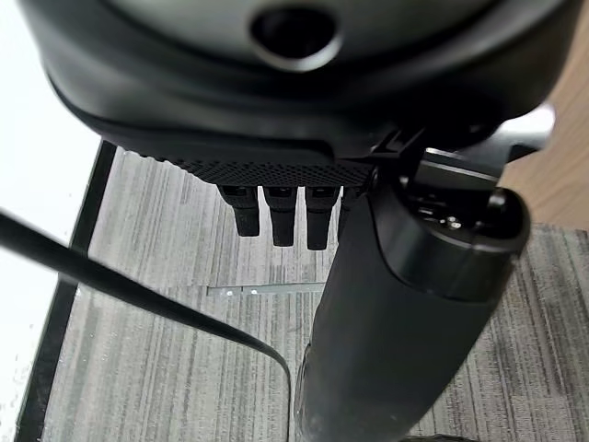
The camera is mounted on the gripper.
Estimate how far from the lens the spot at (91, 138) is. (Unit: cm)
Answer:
61.7
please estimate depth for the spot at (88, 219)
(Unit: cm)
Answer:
57.8
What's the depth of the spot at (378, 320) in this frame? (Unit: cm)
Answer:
6.1
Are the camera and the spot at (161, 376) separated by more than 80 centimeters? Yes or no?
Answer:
No
